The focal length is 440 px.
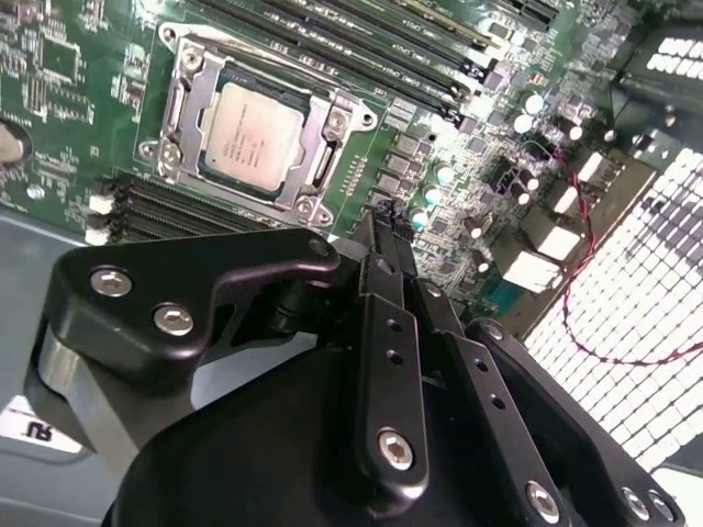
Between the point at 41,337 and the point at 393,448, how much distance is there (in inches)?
2.38

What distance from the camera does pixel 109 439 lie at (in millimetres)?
65

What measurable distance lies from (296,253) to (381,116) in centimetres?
12.2

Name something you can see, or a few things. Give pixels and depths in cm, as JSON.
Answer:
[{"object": "silver-grey chip", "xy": [253, 137], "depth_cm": 20.2}]

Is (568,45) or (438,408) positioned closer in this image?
(438,408)

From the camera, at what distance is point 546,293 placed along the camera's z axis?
0.219 meters

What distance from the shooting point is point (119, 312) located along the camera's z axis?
0.067 m

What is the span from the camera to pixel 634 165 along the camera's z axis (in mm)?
190

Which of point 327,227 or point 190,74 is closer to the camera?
point 190,74

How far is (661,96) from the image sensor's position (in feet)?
0.555

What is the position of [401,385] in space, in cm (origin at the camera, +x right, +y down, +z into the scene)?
(0.9, 2.2, 7.7)

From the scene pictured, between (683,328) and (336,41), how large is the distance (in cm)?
17.3

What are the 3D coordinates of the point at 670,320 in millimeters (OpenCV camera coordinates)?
(113, 21, 152)

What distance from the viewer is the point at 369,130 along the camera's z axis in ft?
0.679

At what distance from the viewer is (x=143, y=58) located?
0.635 ft

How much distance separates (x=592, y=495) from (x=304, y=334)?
75 mm

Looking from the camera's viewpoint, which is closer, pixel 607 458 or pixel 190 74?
pixel 607 458

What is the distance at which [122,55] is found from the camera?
193 mm
